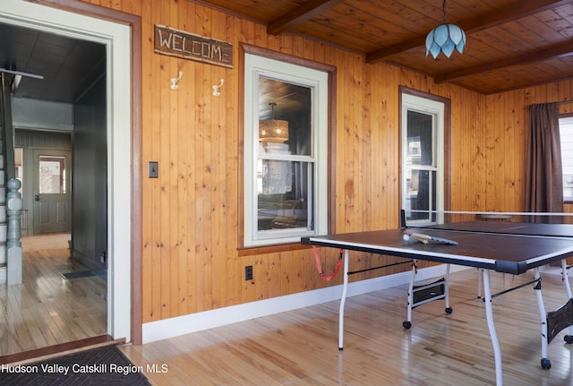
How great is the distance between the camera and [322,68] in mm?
3932

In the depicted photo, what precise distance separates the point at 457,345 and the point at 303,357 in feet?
3.65

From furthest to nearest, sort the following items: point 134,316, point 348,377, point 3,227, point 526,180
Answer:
point 526,180
point 3,227
point 134,316
point 348,377

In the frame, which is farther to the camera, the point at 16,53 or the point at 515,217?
the point at 515,217

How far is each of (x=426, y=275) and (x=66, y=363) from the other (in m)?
4.02

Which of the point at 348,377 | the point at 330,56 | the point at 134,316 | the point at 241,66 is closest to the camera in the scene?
the point at 348,377

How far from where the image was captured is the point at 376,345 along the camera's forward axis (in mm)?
2799

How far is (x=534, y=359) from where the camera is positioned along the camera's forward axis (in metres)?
2.57

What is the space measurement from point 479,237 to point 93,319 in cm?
303

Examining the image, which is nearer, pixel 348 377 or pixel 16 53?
pixel 348 377

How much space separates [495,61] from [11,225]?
6030mm

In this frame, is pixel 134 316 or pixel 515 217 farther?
pixel 515 217

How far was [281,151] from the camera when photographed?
3.74m

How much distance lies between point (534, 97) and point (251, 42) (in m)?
4.47

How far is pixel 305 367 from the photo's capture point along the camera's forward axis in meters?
2.44

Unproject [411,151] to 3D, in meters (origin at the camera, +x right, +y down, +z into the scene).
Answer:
(1.58, -0.52, 5.04)

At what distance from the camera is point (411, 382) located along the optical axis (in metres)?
2.24

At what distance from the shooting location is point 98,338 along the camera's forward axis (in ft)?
9.20

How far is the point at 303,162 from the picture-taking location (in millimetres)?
3918

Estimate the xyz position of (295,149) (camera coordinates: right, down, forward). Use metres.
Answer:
(0.08, -0.42, 3.85)

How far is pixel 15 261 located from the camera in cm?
470

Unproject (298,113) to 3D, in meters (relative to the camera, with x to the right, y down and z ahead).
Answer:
(0.12, -0.78, 3.88)

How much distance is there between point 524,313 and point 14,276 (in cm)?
537
